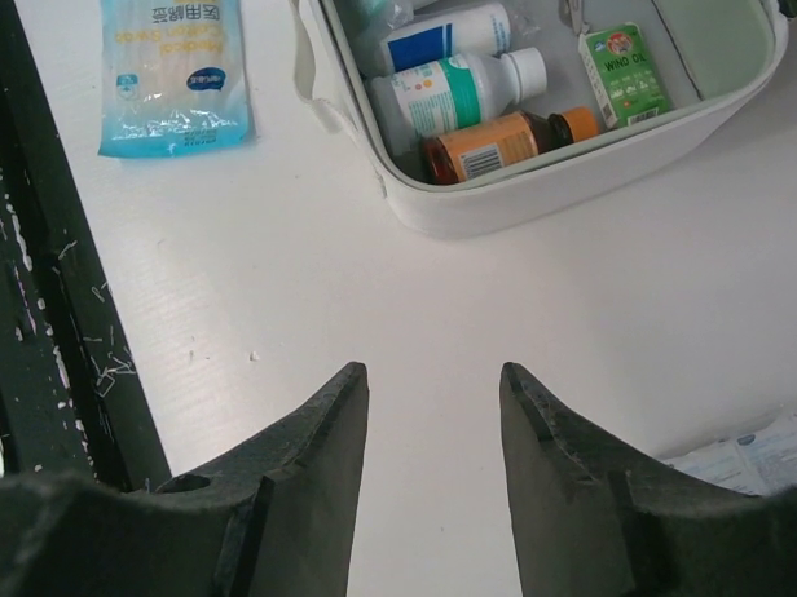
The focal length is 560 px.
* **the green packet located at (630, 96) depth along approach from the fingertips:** 22.9 centimeters
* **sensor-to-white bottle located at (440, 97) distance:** 31.1 centimeters
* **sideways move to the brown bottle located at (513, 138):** 4.3 centimeters right
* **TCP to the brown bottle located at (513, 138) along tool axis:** 18.5 centimeters
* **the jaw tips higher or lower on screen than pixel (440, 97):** lower
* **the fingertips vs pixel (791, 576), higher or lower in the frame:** higher
